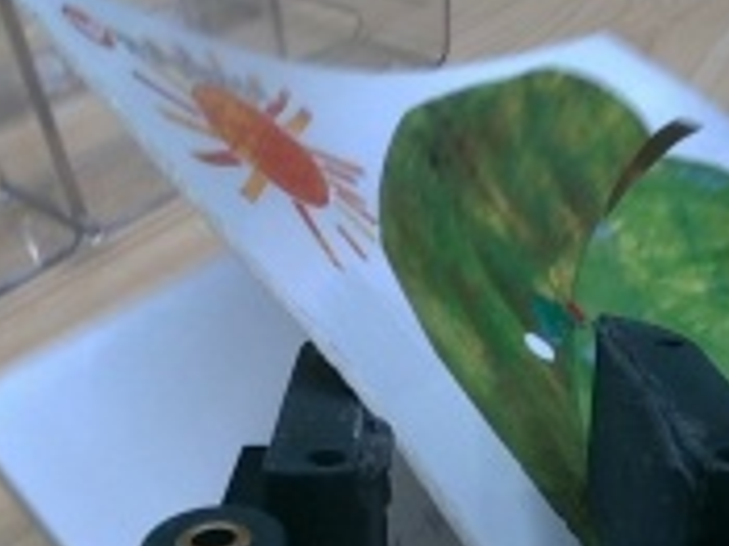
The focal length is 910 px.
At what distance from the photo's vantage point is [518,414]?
0.109 meters

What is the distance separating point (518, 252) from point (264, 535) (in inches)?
3.72

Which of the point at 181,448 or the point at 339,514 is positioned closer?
the point at 339,514

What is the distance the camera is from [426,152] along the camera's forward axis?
0.533 feet

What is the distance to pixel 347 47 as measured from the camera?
1.047 ft

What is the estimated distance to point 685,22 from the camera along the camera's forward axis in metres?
0.368

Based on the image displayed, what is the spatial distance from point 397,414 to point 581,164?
0.110 meters

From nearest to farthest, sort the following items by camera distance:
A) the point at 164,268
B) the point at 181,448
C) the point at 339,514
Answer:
1. the point at 339,514
2. the point at 181,448
3. the point at 164,268

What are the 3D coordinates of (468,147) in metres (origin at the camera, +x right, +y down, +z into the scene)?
(0.020, -0.023, 0.170)

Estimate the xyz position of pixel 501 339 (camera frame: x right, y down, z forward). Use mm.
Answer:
(19, 9, 125)

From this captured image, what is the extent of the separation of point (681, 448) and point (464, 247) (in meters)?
0.074

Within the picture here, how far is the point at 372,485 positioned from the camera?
0.251 ft

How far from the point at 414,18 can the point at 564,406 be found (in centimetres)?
24.1

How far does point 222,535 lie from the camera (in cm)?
7.0

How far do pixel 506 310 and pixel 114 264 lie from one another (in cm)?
15.7

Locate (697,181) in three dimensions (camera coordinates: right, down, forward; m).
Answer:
(0.072, -0.020, 0.194)

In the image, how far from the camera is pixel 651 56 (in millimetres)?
345

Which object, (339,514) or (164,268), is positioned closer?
(339,514)

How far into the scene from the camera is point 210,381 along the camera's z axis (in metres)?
0.176

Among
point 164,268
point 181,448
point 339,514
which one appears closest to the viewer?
point 339,514

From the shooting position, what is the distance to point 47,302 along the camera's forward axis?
0.250 m

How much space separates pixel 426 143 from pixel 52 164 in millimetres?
129
